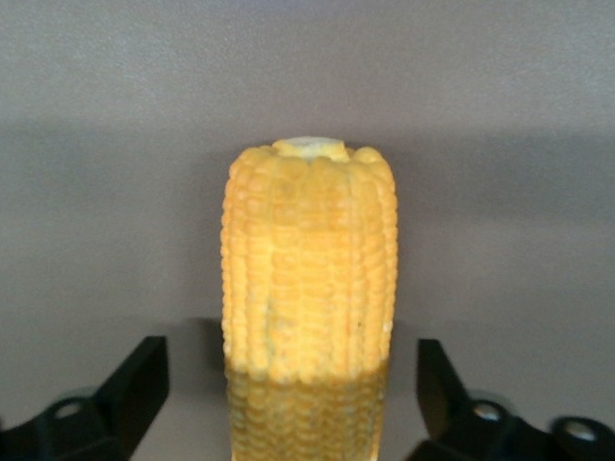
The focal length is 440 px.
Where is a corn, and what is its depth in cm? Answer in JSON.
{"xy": [308, 211], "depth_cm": 10.9}
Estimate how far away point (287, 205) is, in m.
0.109
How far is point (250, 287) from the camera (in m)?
0.112
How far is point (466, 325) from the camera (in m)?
0.160
